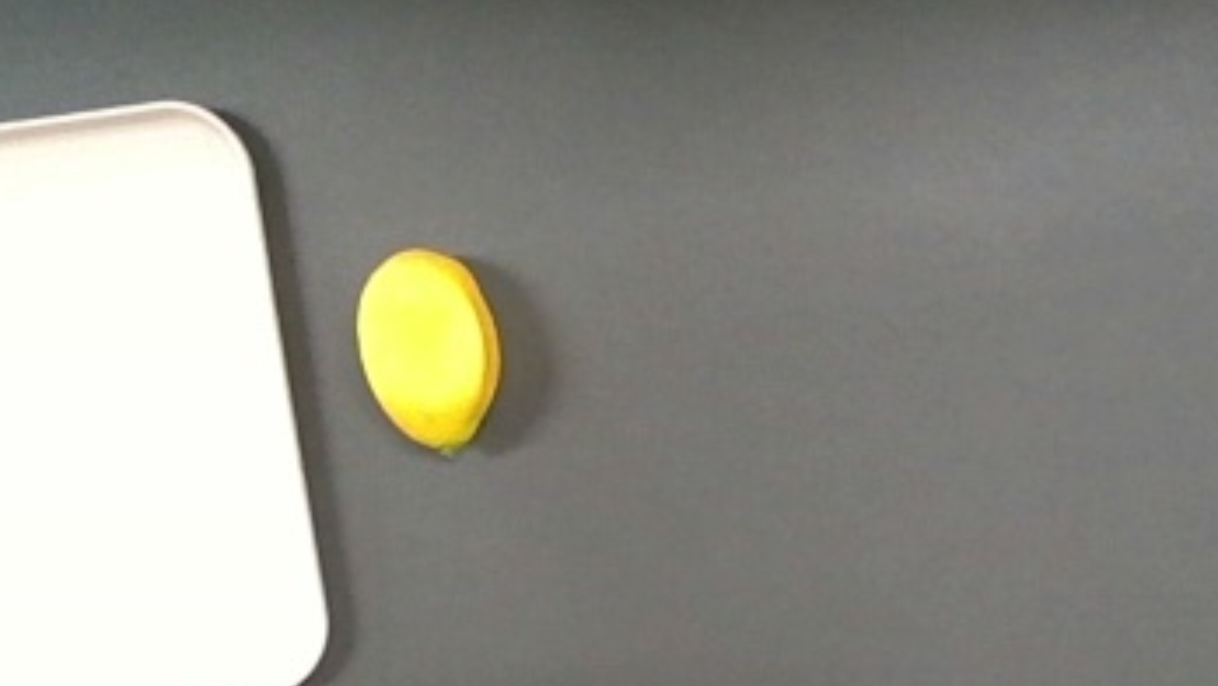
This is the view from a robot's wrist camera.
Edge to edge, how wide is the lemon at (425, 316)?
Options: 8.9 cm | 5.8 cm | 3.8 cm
5.8 cm
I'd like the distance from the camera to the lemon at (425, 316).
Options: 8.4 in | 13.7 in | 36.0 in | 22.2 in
22.2 in
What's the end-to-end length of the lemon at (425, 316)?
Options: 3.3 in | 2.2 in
3.3 in
